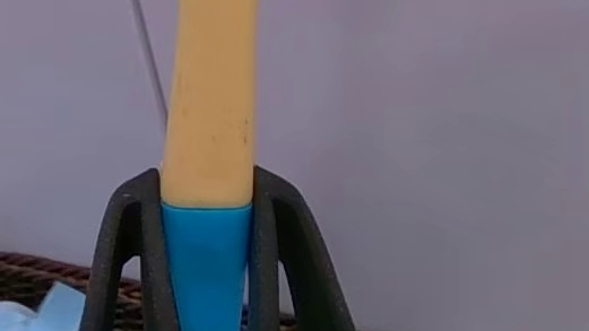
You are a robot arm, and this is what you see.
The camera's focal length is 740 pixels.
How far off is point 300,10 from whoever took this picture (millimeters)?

252mm

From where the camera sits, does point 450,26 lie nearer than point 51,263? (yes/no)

yes

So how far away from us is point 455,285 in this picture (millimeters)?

283mm

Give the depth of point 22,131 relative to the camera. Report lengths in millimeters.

349mm

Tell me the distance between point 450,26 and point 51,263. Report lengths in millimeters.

235mm

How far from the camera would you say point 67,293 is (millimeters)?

318mm

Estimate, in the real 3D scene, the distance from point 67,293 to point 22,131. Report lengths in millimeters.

87mm

